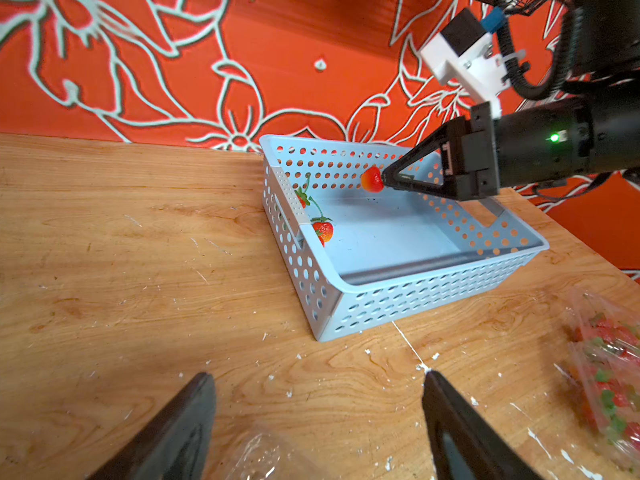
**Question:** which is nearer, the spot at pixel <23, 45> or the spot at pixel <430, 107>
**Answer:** spot at pixel <23, 45>

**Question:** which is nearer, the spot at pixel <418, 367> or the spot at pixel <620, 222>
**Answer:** spot at pixel <418, 367>

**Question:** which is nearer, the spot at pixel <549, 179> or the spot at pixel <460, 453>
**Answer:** spot at pixel <460, 453>

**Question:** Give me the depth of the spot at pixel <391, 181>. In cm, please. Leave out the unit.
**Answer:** 28.5

